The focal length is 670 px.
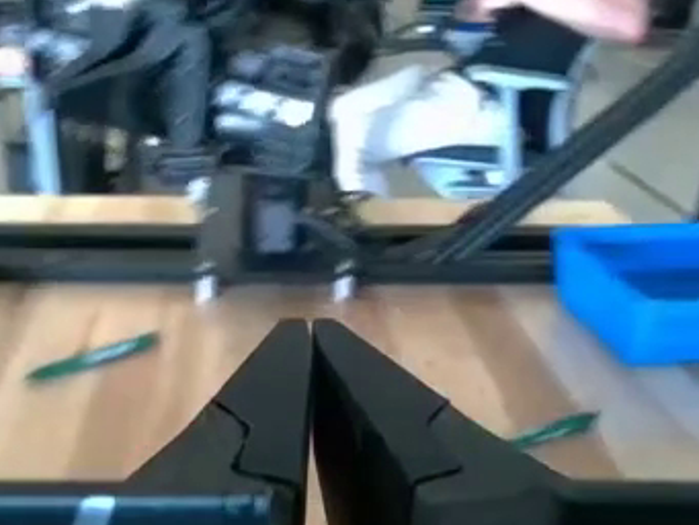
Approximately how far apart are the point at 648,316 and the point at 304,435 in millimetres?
419

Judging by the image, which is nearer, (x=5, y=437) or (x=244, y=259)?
(x=5, y=437)

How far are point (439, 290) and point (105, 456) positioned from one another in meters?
0.290

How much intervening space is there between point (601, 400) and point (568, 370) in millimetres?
32

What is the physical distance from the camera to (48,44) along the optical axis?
1.091 ft

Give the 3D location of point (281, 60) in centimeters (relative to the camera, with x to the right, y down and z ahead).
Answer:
(-3.4, -10.0, 32.5)

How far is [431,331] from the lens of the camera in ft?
1.596

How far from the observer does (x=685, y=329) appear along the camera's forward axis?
453 mm

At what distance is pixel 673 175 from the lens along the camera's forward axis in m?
3.092

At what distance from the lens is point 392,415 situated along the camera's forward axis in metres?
0.073

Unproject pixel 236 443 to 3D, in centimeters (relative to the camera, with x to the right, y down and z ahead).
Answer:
(-1.1, 1.8, 6.4)

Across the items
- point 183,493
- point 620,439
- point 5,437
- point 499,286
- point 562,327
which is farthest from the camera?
point 499,286

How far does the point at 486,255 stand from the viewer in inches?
22.15

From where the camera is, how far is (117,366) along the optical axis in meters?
0.416

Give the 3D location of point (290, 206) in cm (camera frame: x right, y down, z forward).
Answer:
(-4.7, -4.4, 50.9)

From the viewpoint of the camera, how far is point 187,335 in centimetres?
45.4

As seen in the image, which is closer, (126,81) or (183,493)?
(183,493)

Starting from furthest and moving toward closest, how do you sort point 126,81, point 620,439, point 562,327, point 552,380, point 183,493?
point 562,327
point 552,380
point 620,439
point 126,81
point 183,493

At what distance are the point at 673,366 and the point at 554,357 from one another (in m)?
0.076

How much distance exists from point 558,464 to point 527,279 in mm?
204

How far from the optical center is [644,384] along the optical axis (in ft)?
1.480

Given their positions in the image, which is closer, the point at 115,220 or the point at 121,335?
the point at 121,335

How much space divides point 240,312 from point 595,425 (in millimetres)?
242
